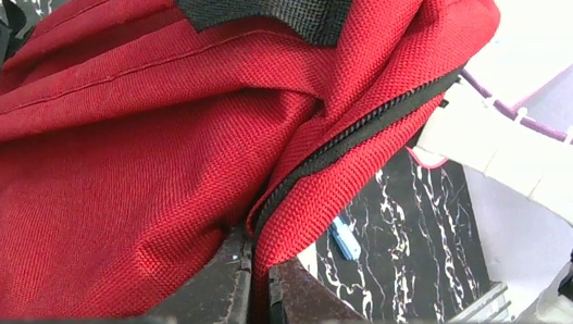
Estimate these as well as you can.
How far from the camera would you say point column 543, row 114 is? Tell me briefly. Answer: Point column 543, row 114 has a depth from the camera of 79.8 centimetres.
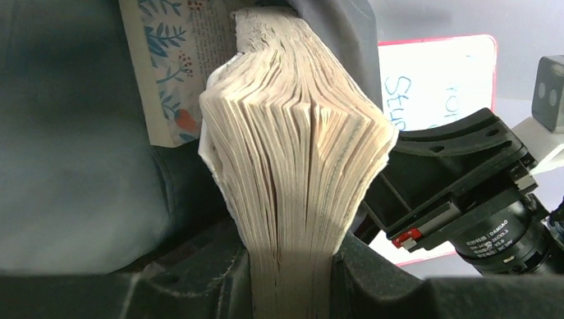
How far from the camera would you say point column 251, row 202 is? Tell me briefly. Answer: Point column 251, row 202 has a depth from the camera of 9.1 centimetres.
